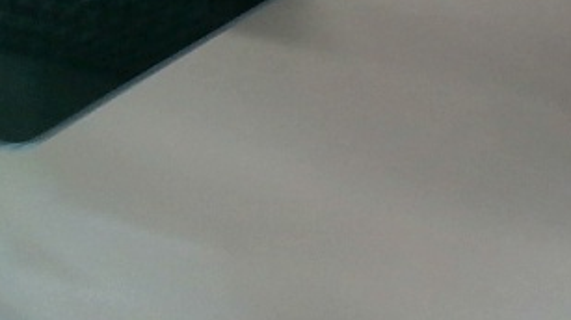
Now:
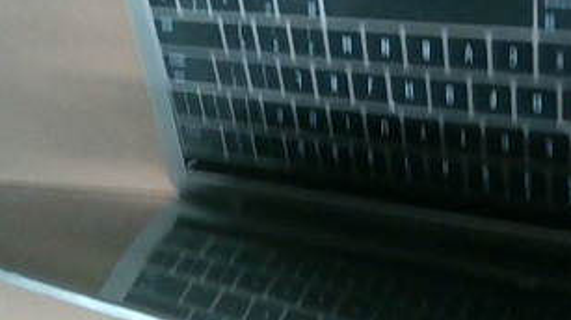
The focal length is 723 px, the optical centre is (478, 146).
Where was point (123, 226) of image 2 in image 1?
out of view
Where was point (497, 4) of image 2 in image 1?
out of view
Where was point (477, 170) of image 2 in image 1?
out of view
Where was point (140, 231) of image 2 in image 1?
out of view
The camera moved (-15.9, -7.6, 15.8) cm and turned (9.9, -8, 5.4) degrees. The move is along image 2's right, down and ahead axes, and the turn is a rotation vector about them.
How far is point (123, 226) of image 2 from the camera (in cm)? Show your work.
In image 1: out of view, so can't triangulate
Depth ≈ 35.5 cm
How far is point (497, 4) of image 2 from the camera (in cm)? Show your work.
In image 1: out of view, so can't triangulate
Depth ≈ 27.2 cm
